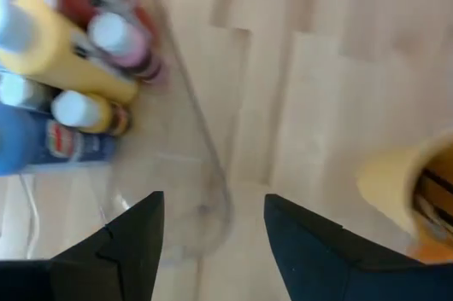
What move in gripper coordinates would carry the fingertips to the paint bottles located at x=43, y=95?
Move the gripper 13.3 centimetres left, 2.5 centimetres up and 13.7 centimetres forward.
